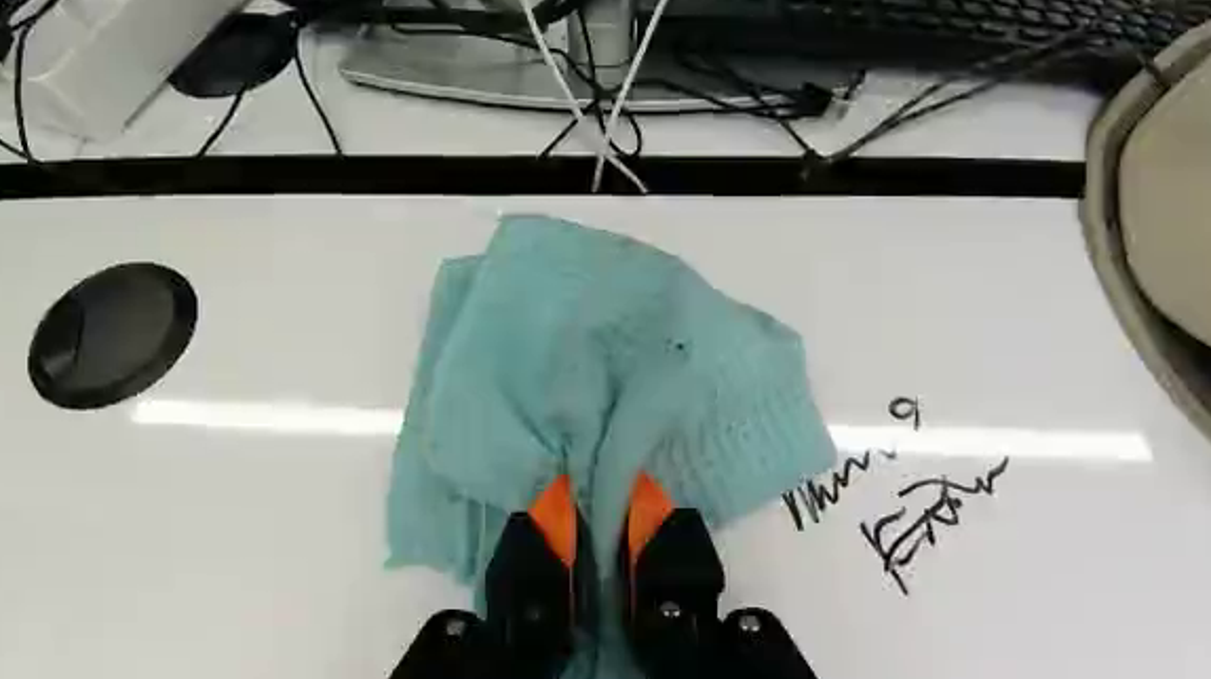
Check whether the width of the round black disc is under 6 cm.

no

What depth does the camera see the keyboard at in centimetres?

30.8 cm

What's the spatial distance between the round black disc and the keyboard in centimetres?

49.8 cm

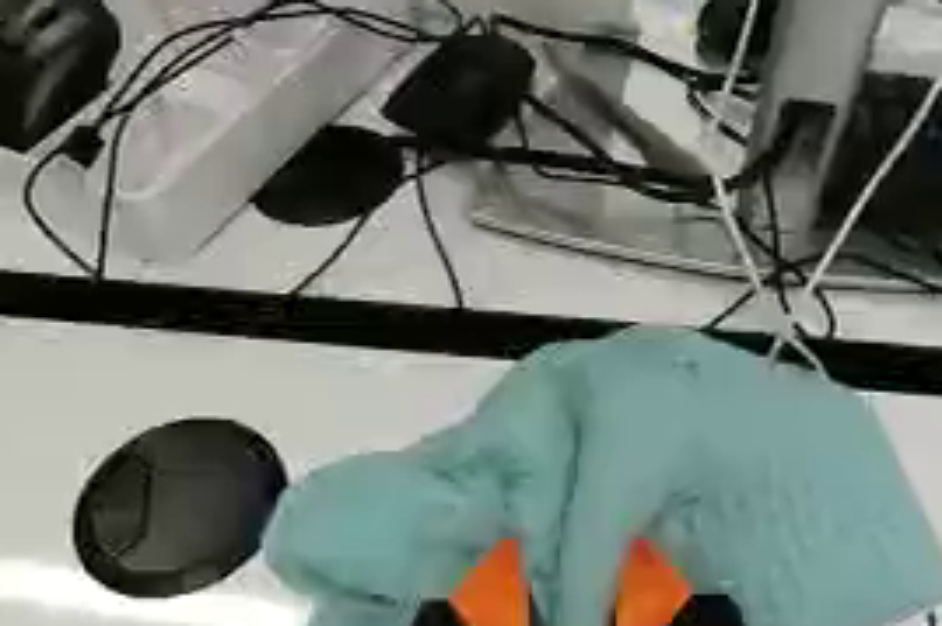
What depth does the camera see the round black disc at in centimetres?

36.0 cm

